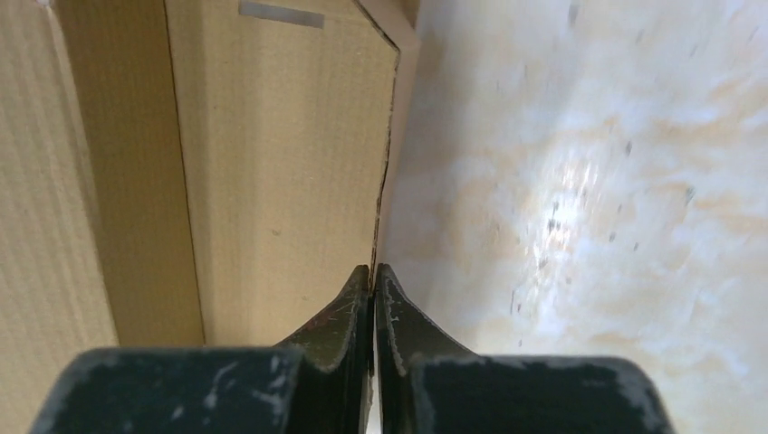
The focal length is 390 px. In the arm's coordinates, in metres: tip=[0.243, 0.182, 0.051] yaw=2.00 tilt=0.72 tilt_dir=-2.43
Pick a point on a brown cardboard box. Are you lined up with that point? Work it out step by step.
Brown cardboard box: pixel (294, 89)
Spot straight below the gripper: (394, 248)
Gap right in the image: about -0.041 m
Gap up in the image: about 0.072 m
Image right, in the arm's axes = (cos(yaw), sin(yaw)) = (cos(2.00), sin(2.00)) = (-0.416, 0.909)
Image up, in the arm's axes = (-sin(yaw), cos(yaw)) = (-0.909, -0.416)
Move = gap right * image right + gap up * image up = -0.041 * (-0.416, 0.909) + 0.072 * (-0.909, -0.416) = (-0.048, -0.067) m
Goal = tip + move = (0.243, 0.182) + (-0.048, -0.067) = (0.195, 0.115) m
Length of the move = sqrt((-0.048)^2 + (-0.067)^2) = 0.082 m
Lined up (within 0.02 m)? 0.082 >= 0.02, so no
